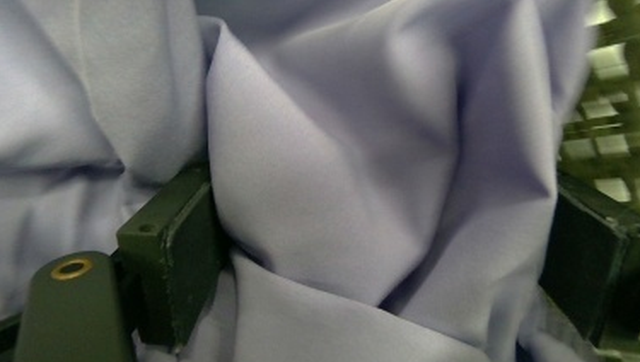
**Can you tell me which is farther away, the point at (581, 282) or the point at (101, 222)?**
point at (101, 222)

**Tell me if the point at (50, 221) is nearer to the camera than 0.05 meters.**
no

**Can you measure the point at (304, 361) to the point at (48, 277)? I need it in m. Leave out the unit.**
0.053

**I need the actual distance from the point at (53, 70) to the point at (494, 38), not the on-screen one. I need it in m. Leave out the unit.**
0.105

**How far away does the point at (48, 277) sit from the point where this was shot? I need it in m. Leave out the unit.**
0.069

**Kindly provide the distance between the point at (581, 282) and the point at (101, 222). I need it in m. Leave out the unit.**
0.118

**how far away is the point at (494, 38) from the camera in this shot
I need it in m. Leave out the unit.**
0.078

